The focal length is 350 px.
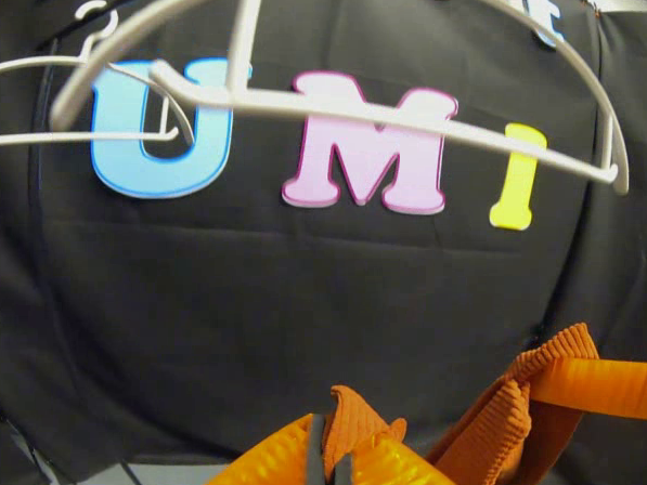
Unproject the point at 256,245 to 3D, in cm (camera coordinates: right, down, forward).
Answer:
(-13.0, 0.5, 66.1)

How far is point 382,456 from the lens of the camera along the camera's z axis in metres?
0.094

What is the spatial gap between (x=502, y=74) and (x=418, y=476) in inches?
36.28

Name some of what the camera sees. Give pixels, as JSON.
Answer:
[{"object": "orange knitted garment", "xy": [504, 407]}]

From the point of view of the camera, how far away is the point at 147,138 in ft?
1.229

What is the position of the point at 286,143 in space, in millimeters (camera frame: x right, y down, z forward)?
(-69, -212, 625)

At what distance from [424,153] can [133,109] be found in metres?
0.588

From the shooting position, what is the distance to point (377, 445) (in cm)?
10.2

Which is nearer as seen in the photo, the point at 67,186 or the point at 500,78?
the point at 67,186

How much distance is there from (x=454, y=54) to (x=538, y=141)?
0.342m

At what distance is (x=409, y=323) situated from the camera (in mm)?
782

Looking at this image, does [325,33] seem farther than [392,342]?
No

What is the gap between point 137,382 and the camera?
2.270 ft

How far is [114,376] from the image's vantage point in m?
0.673

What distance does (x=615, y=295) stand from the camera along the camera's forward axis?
2.838ft

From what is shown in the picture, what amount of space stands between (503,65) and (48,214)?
1114 mm

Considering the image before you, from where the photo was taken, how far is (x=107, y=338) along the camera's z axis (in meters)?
0.644

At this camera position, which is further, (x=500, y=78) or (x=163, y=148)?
(x=500, y=78)
